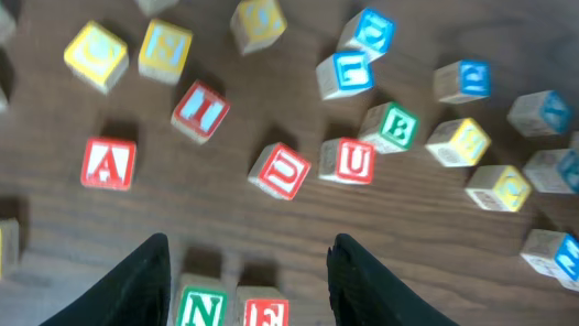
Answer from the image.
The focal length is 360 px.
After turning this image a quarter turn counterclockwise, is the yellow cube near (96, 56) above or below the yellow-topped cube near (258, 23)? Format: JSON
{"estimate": "below"}
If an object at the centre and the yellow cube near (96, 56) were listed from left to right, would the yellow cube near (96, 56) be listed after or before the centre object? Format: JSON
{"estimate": "before"}
